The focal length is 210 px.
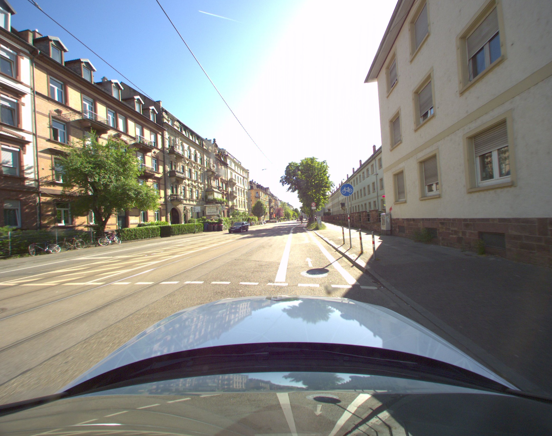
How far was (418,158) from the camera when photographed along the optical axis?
29.4ft

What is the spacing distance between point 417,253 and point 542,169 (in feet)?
11.5

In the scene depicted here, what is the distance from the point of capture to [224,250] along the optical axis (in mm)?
11114

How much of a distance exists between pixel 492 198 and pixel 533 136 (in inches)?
65.1

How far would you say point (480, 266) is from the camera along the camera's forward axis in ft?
16.2

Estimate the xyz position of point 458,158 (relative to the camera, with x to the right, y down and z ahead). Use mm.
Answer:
(5762, -1856, 6650)

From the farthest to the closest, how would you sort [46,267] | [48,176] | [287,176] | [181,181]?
[287,176] → [181,181] → [48,176] → [46,267]

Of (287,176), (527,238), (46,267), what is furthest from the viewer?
(287,176)

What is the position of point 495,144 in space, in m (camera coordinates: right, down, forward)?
(5.76, -1.90, 5.51)

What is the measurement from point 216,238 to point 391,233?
14.5 m

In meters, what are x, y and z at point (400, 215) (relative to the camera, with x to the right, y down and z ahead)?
(6.48, -0.08, 11.07)

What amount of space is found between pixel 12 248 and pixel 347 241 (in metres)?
19.1

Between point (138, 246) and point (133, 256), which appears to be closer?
point (133, 256)

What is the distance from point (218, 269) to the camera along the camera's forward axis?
6.59m

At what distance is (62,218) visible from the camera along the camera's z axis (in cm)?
1819

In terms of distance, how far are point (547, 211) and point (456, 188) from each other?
2694 mm

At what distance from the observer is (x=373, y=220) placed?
15.9m

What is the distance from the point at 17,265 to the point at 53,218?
10.1 metres

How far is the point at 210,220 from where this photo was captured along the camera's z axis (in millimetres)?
43855

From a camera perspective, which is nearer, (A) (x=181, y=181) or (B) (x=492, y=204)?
(B) (x=492, y=204)

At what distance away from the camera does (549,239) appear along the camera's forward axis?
13.9ft

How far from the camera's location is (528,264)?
465cm

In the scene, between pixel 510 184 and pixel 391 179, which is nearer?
pixel 510 184
